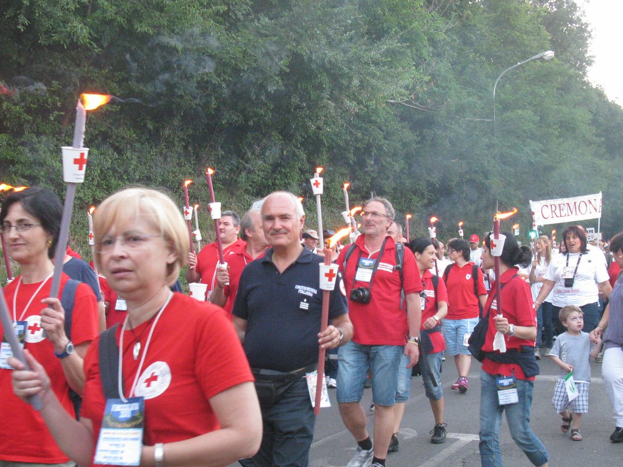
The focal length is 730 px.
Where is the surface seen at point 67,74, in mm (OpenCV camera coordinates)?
(-4941, -3207, 14841)

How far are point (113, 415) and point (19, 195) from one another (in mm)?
1531

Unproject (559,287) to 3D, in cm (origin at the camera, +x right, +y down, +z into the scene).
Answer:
(367, 81, 1102)

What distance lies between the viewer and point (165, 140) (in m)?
18.1

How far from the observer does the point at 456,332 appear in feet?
31.9

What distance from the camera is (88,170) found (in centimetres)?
1535

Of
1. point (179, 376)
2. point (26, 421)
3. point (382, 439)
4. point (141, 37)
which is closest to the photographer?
point (179, 376)

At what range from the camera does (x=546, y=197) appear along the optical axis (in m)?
40.6

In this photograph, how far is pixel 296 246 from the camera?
4.24 metres

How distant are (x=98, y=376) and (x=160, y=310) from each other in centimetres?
28

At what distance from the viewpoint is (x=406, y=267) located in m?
5.90

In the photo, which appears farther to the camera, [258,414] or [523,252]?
[523,252]

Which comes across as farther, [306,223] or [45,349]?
[306,223]

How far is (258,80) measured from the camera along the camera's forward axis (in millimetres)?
17866

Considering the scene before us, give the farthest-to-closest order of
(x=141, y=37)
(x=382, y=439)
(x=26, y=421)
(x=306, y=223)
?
(x=306, y=223), (x=141, y=37), (x=382, y=439), (x=26, y=421)

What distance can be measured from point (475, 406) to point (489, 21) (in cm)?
3430

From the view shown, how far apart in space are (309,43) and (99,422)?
1737 centimetres

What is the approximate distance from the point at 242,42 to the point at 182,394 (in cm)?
1575

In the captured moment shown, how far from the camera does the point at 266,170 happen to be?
2122 centimetres

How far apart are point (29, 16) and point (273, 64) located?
637 cm

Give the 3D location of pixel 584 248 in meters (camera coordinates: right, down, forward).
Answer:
(3.91, 0.21, 10.71)

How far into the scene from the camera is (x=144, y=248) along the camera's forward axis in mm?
2058
